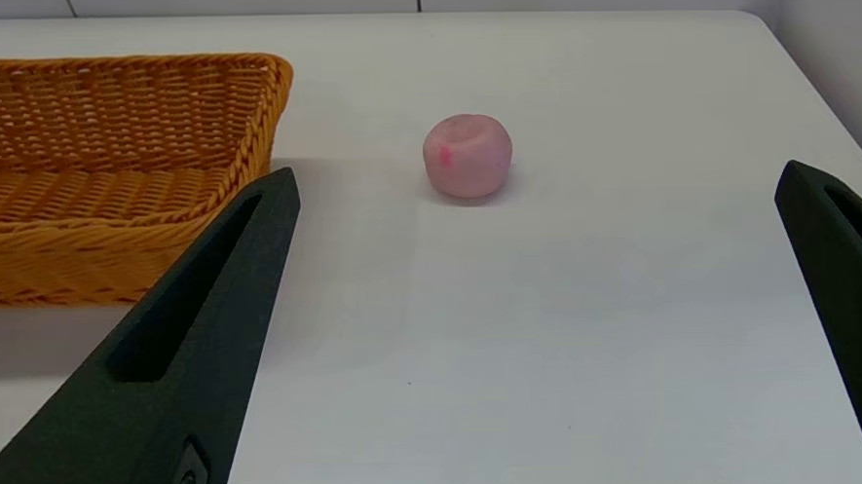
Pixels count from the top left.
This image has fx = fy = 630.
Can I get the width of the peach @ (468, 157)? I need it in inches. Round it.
2 inches
